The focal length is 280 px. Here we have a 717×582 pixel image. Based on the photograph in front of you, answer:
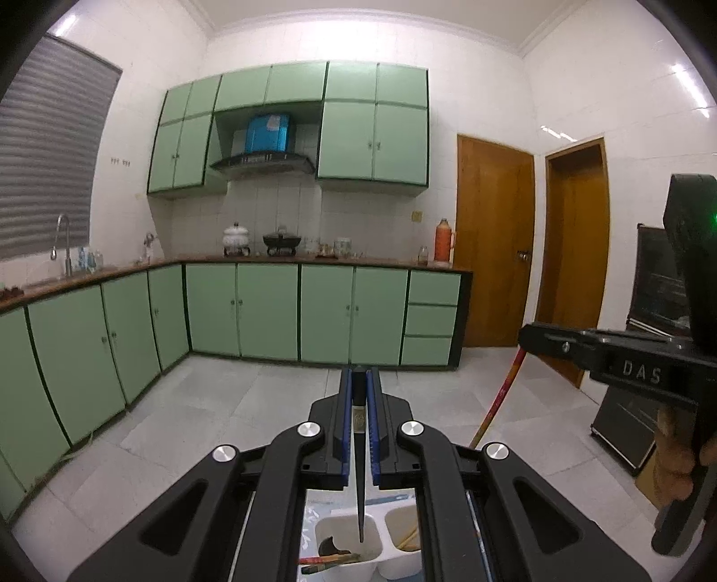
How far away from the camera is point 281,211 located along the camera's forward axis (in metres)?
2.19

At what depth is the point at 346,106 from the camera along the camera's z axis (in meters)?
1.59

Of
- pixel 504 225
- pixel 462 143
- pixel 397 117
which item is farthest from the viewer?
pixel 504 225

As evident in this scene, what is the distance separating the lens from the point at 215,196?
2.13 meters

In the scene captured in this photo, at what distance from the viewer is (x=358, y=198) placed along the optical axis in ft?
7.16

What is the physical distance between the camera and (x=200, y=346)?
1.91 metres

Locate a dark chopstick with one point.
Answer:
(360, 488)

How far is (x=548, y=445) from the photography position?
1069 mm

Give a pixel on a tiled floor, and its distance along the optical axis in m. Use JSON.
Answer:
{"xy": [224, 425], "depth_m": 1.195}

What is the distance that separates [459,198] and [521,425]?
73.79 inches

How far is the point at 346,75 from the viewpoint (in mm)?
1520

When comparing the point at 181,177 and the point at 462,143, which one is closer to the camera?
the point at 181,177

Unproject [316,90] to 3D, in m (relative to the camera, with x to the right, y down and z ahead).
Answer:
(-0.305, -1.575, 1.552)

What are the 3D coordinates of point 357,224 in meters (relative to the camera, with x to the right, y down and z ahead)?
(-0.006, -0.668, 2.231)

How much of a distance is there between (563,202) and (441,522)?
297.7cm

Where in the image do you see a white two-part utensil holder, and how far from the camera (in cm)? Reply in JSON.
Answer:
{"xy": [345, 537], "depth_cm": 23.3}

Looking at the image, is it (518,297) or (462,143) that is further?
(518,297)

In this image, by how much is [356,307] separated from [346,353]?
1.114 feet

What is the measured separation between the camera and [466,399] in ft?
5.26

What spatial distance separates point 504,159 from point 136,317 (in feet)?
10.45
